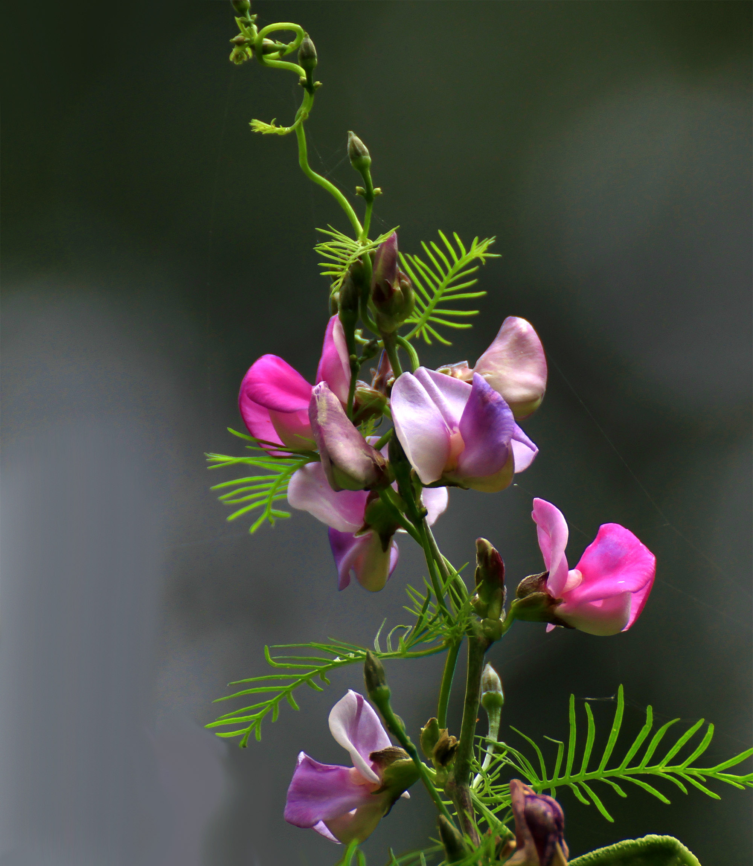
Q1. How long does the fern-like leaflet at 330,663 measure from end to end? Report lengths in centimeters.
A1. 6.1

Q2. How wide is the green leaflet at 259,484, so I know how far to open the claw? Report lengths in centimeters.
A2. 2.6

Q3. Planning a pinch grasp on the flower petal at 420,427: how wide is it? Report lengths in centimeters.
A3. 1.8

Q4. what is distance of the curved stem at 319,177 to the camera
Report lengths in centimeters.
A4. 25.2

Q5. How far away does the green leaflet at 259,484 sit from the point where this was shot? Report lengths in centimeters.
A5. 26.8

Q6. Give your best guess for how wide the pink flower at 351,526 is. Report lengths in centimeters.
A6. 3.2

